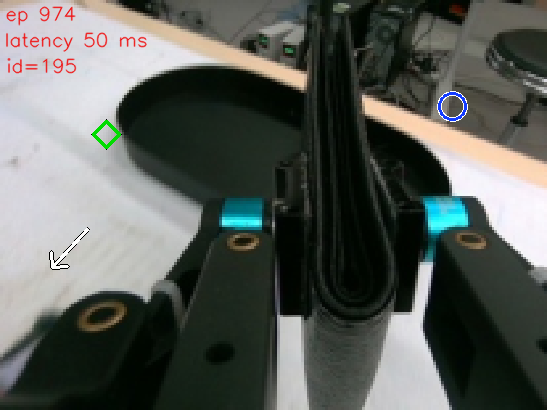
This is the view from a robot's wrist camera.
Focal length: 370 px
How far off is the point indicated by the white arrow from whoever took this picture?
about 9.9in
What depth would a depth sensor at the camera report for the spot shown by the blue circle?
about 66.8in
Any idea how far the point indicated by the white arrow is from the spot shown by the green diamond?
about 5.7in
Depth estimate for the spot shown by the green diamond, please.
about 13.8in
